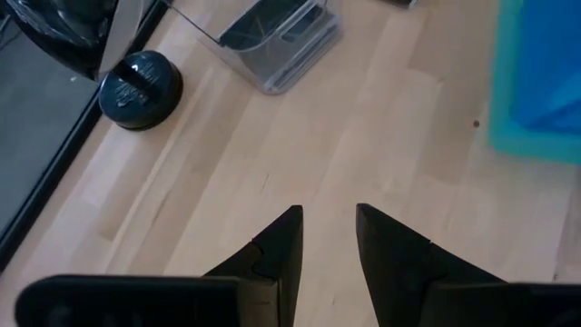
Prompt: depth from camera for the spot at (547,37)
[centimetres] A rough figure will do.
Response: Approximately 34 centimetres.

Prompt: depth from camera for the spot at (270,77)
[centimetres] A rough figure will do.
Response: 39 centimetres from the camera.

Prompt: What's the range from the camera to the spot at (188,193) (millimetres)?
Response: Maybe 394 millimetres.

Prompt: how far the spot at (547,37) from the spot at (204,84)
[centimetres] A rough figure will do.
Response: About 45 centimetres, straight-line.

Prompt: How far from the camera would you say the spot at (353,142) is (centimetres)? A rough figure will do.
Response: That's 36 centimetres.

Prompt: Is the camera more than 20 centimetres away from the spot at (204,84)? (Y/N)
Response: Y

